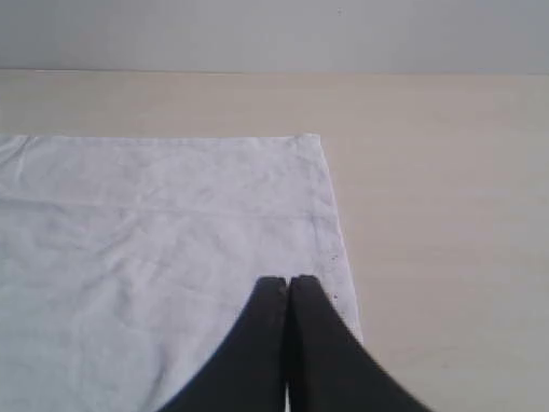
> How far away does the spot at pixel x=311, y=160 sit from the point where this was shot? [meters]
0.507 meters.
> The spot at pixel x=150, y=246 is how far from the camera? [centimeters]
40.6 centimeters.
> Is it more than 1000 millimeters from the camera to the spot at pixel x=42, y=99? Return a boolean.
False
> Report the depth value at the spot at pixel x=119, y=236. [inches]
16.3 inches.
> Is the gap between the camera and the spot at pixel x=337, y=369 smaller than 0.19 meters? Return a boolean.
True
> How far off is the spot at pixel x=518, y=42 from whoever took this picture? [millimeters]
640 millimeters.
